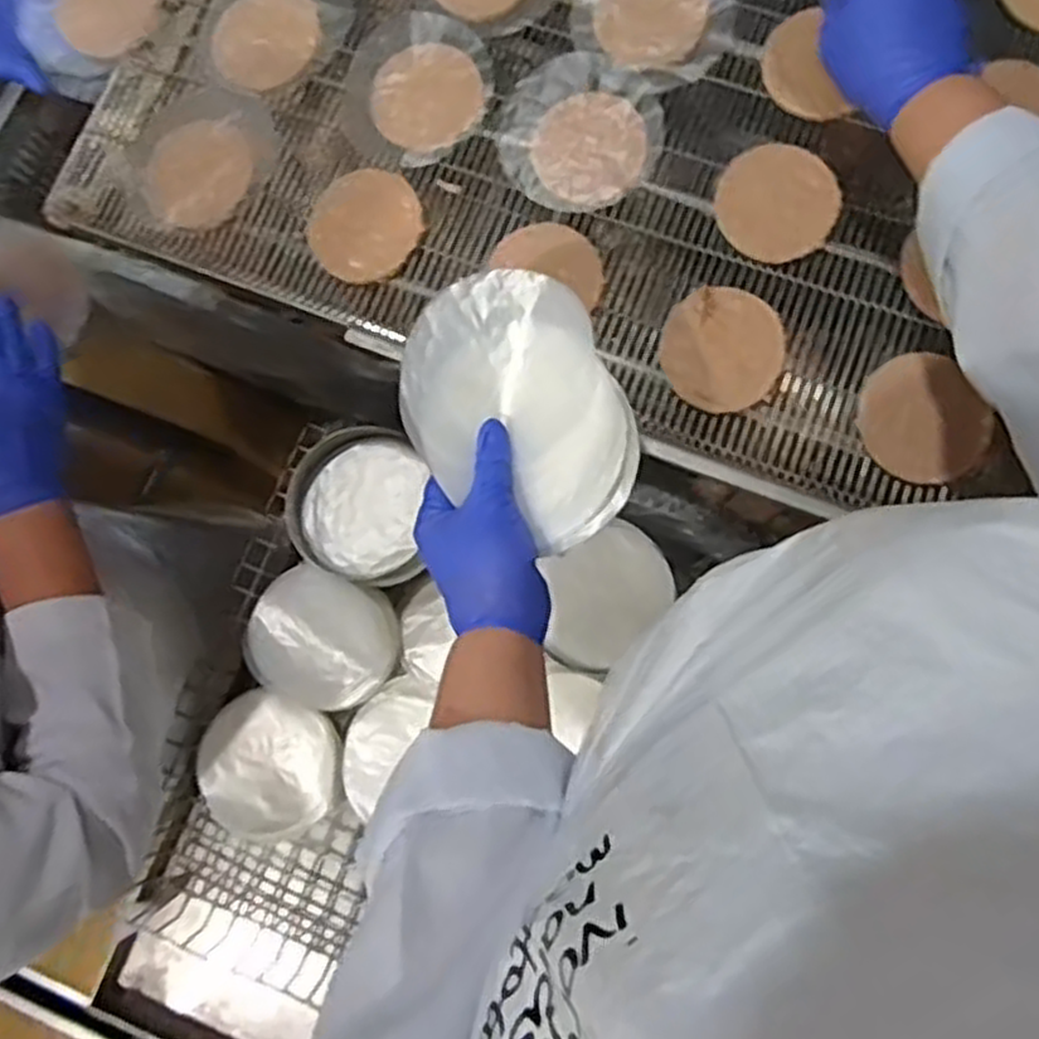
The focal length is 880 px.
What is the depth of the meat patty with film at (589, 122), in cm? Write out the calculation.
Edge pixels: (495, 134), (663, 134)
Actual span ≈ 12.2 cm
Span in pixels = 663 - 495 = 168 px
Depth = focal length · actual span / span in pixels = 880 · 12.2 / 168 = 63.9 cm
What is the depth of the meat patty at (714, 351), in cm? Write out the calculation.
Edge pixels: (658, 351), (787, 351)
Actual span ≈ 8.8 cm
Span in pixels = 787 - 658 = 129 px
Depth = focal length · actual span / span in pixels = 880 · 8.8 / 129 = 60.0 cm
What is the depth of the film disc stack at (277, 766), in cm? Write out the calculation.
Edge pixels: (261, 688), (261, 844)
Actual span ≈ 15.1 cm
Span in pixels = 844 - 688 = 156 px
Depth = focal length · actual span / span in pixels = 880 · 15.1 / 156 = 85.2 cm
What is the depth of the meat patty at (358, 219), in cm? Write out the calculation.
Edge pixels: (305, 227), (424, 227)
Actual span ≈ 8.7 cm
Span in pixels = 424 - 305 = 119 px
Depth = focal length · actual span / span in pixels = 880 · 8.7 / 119 = 64.3 cm
